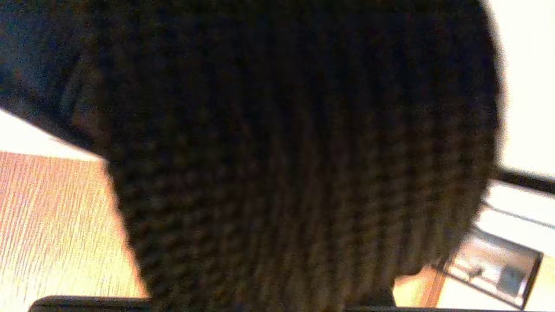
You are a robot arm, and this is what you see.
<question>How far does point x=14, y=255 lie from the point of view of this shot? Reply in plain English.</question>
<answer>24 centimetres from the camera.</answer>
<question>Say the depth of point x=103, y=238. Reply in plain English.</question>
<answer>29 centimetres or so.</answer>
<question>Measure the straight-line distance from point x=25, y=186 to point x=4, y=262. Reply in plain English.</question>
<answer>Around 7 centimetres.</answer>
